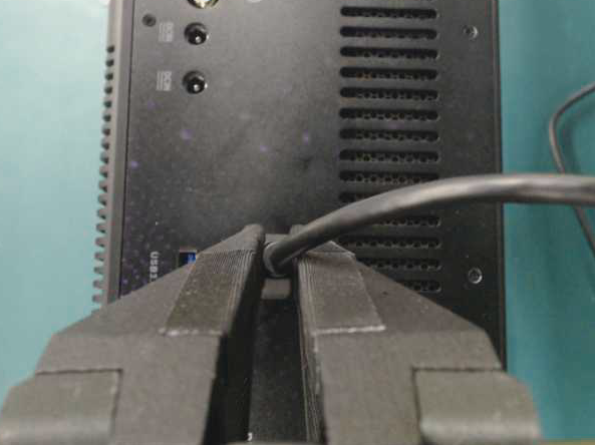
By my estimate, the spot at column 243, row 209 is 0.19 metres from the camera.
In terms of distance to the camera, between the spot at column 500, row 215 and the spot at column 12, row 18 the larger belongs to the spot at column 12, row 18.
Checking the spot at column 335, row 47 against the spot at column 91, row 294, the farther from the camera turns out to be the spot at column 91, row 294.
Of the spot at column 366, row 247 and the spot at column 19, row 200, the lower depth value goes to the spot at column 366, row 247.
